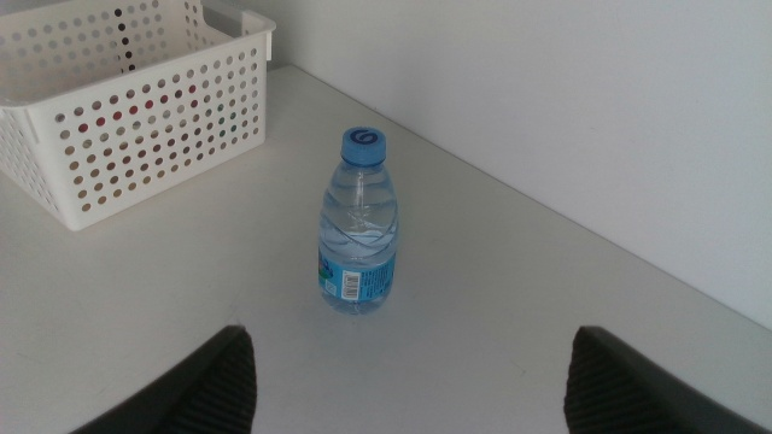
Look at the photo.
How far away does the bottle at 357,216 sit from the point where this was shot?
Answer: Approximately 40.5 cm
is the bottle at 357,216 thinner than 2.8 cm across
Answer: No
